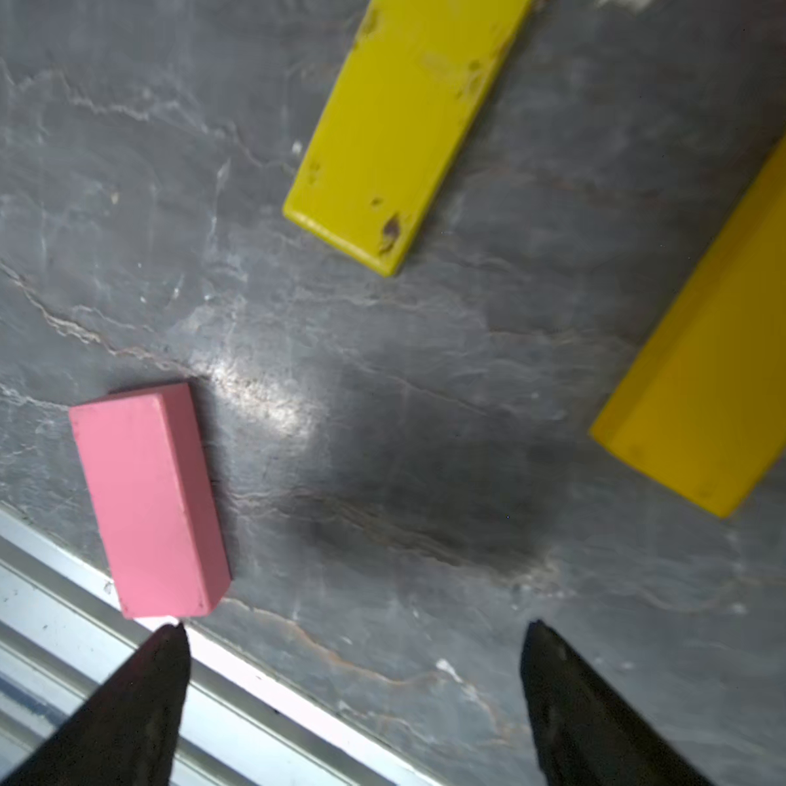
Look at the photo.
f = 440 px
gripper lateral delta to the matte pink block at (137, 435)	Left by 6cm
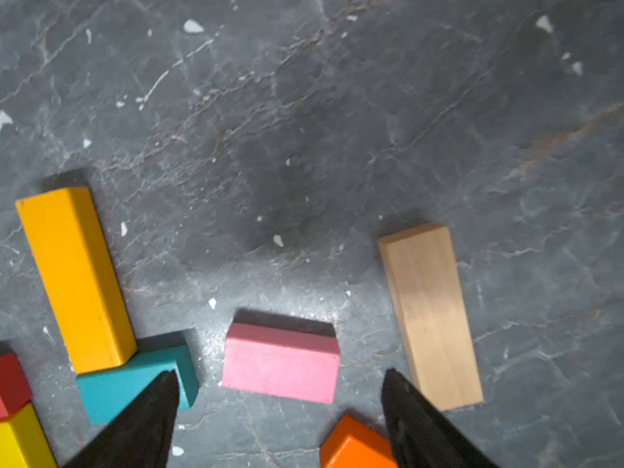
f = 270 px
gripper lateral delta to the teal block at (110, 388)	Left by 10cm
